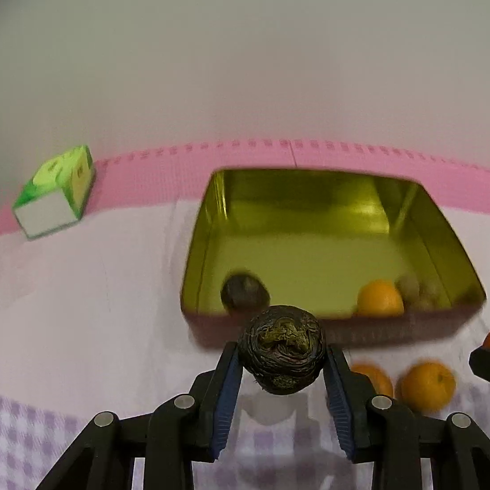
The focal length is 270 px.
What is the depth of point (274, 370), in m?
0.104
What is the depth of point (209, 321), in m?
0.166
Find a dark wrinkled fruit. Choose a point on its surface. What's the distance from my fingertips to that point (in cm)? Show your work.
Where the fingertips would meet: at (281, 349), depth ~ 13.1 cm
Dark wrinkled fruit: at (281, 346), depth ~ 10.6 cm
Ahead = object depth - fingertip depth = 10.6 - 13.1 = -2.5 cm
Right of the fingertips ~ 0.0 cm
Down from the fingertips ~ -0.8 cm
Straight-line distance = sqrt(ahead**2 + right**2 + down**2) = sqrt((-2.5)**2 + 0.0**2 + (-0.8)**2) = 2.6 cm
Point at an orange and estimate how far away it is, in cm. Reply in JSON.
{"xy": [427, 388], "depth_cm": 15.6}
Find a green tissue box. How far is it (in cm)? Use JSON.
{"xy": [51, 201], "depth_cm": 24.3}
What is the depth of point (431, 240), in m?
0.267
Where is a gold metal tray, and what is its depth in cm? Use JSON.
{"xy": [315, 235], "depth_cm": 28.0}
